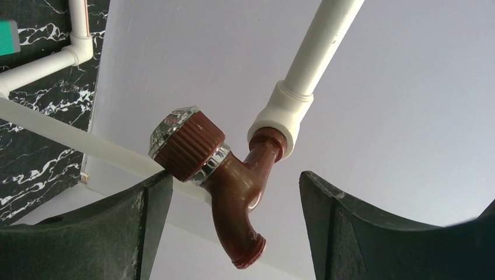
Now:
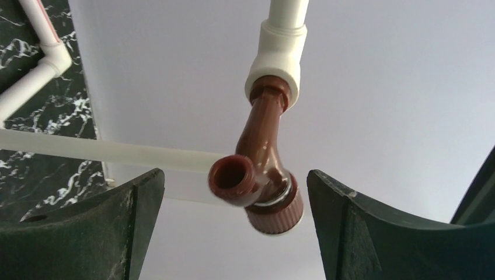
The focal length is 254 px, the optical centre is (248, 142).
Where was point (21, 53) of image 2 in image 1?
[50, 37]
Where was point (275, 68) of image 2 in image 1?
[278, 123]
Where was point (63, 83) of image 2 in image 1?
[77, 72]
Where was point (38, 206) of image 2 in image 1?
[4, 181]
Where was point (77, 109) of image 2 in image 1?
[80, 99]
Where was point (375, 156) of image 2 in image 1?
hidden
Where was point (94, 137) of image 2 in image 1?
[86, 129]
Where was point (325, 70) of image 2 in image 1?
[320, 130]
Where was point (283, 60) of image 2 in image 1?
[287, 118]
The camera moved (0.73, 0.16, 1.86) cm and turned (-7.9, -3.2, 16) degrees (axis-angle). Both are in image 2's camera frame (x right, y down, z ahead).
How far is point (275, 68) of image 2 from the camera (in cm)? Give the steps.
In image 1: (278, 123)
Lens distortion: small
With the camera's turn undone = (278, 123) rotated by (7.9, 3.2, -16) degrees = (282, 77)
Shift in y = 77 - 68 = 9 px, too small to triangulate
Depth by eye ≈ 16.6 cm
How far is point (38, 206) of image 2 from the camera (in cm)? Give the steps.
In image 1: (4, 181)
Lens distortion: small
With the camera's turn undone = (4, 181) rotated by (7.9, 3.2, -16) degrees = (50, 204)
Shift in x = 50 - 38 = 12 px
Pixels from centre = 50 - 248 = -198 px
Depth = (focal length × move right - pixels from centre × move ahead) / shift = (254 × 0.73 - (-198) × 1.86) / 12 = (185.42 - (-368.28)) / 12 = 553.7 / 12 = 46.1 cm
